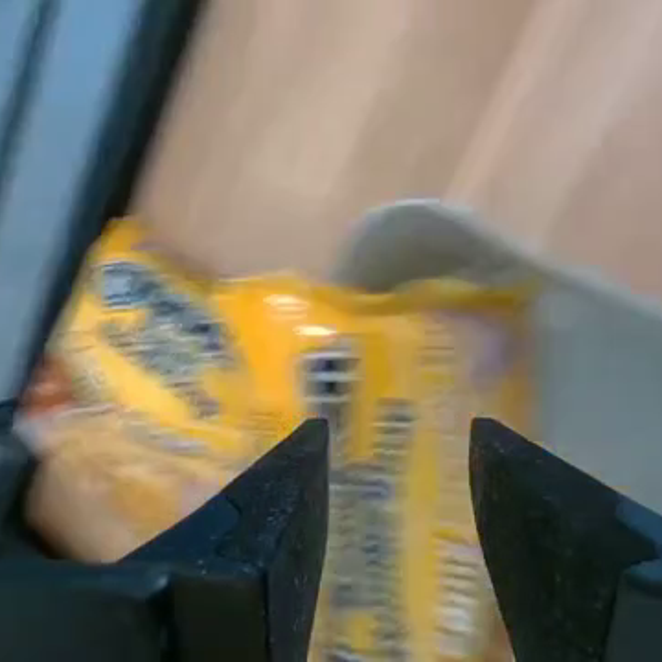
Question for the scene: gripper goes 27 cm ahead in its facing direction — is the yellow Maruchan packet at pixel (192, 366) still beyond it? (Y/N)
N
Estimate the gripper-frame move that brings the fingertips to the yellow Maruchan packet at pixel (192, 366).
left by 7.3 cm / down by 4.0 cm / forward by 13.1 cm
